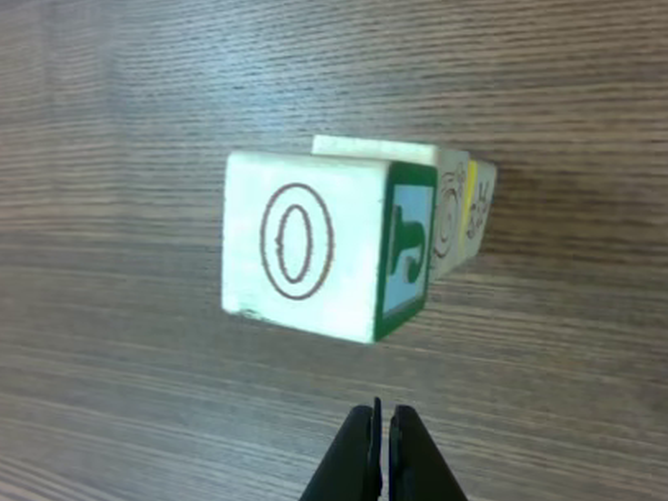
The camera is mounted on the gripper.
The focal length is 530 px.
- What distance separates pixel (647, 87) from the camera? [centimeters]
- That's 13.9 cm.
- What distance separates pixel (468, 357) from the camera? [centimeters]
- That's 17.2 cm.
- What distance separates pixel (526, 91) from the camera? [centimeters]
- That's 15.4 cm.
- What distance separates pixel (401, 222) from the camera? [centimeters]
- That's 8.9 cm.
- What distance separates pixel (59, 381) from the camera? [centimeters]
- That's 26.7 cm.
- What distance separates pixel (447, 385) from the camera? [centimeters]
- That's 17.6 cm.
